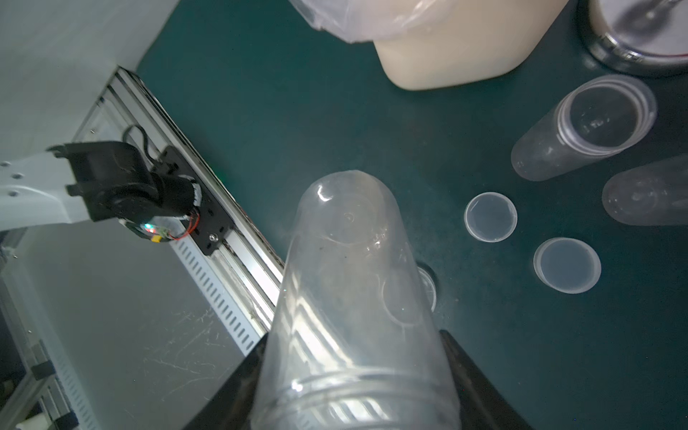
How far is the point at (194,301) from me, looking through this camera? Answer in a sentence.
The depth of the point at (194,301) is 40.4 centimetres.
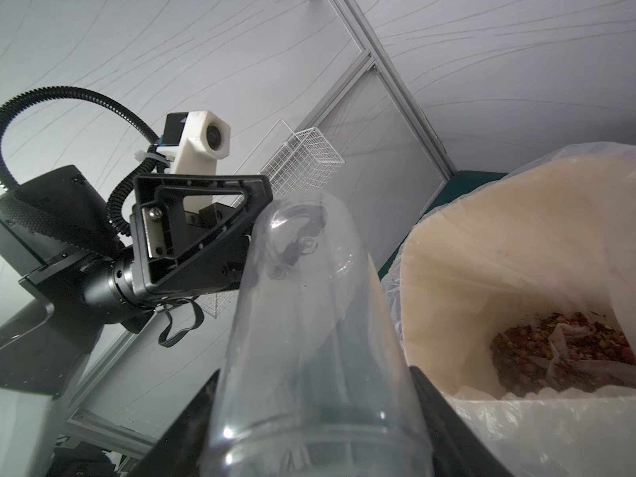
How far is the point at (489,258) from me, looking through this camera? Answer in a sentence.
The depth of the point at (489,258) is 34.4 centimetres.
